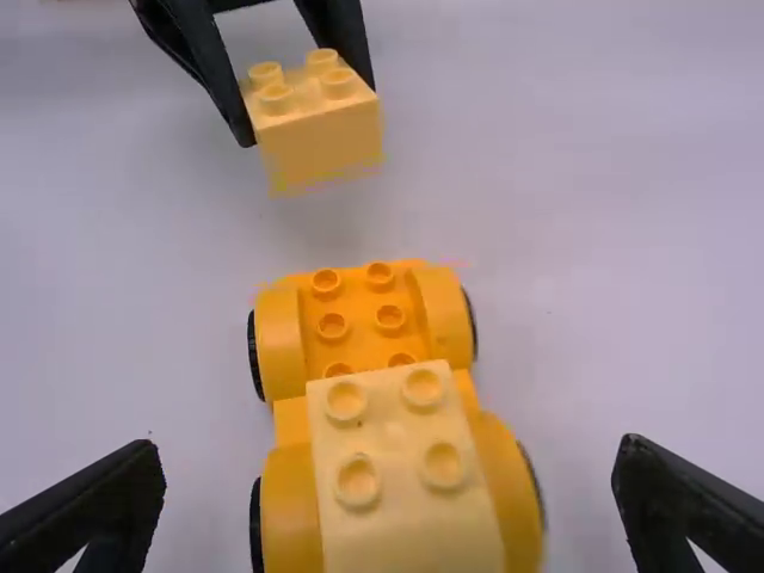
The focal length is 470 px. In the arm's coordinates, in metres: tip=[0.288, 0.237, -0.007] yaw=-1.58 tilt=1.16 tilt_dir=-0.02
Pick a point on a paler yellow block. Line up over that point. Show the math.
Paler yellow block: pixel (314, 114)
Spot straight below the gripper: (386, 463)
Offset right in the picture ~ -0.018 m
Offset up in the picture ~ 0.071 m
Picture right, in the arm's axes = (cos(yaw), sin(yaw)) = (cos(-1.58), sin(-1.58)) = (-0.009, -1.000)
Picture up, in the arm's axes = (-sin(yaw), cos(yaw)) = (1.000, -0.009)
Move = offset right * picture right + offset up * picture up = -0.018 * (-0.009, -1.000) + 0.071 * (1.000, -0.009) = (0.071, 0.017) m
Target = tip + move = (0.288, 0.237) + (0.071, 0.017) = (0.359, 0.254) m
Length of the move = sqrt(0.071**2 + 0.017**2) = 0.073 m
Lined up before moving (within 0.02 m)? 0.073 >= 0.02, so no
